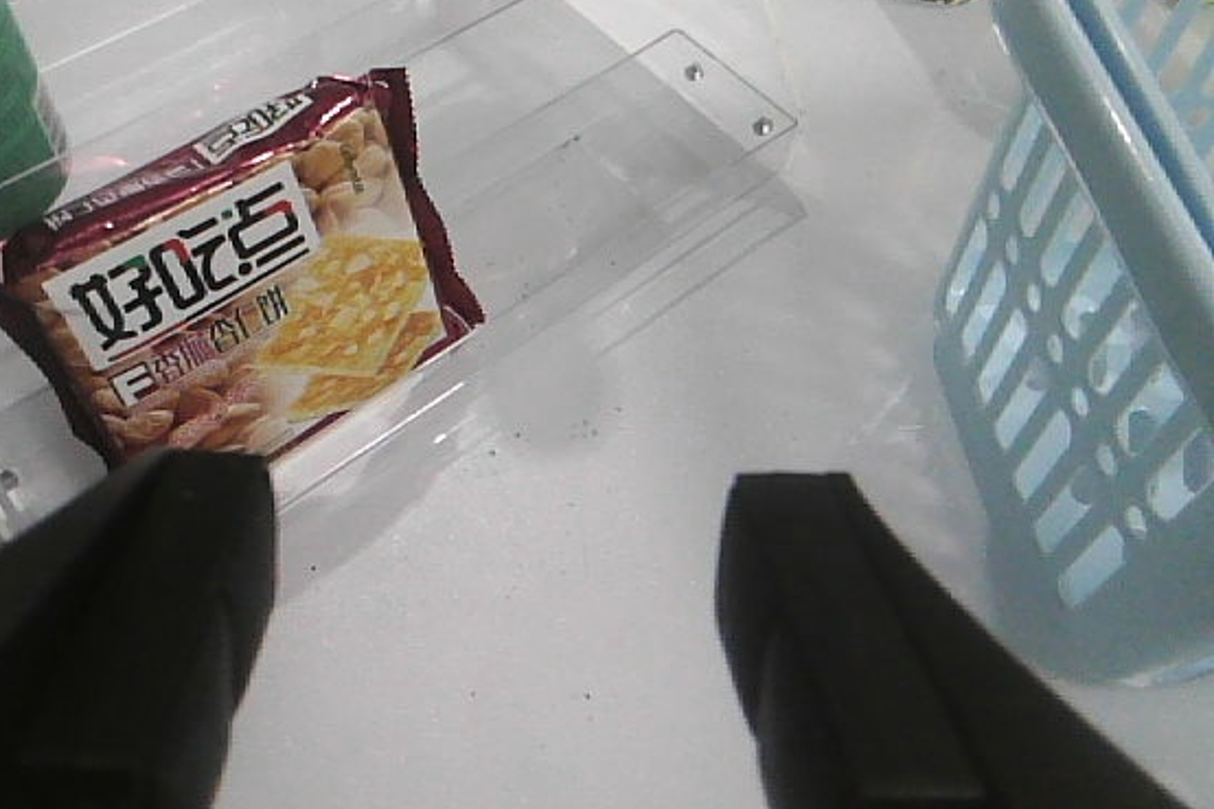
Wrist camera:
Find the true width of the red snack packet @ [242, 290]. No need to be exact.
That'd be about 13 centimetres.
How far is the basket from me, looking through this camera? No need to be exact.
Estimated at 32 centimetres.
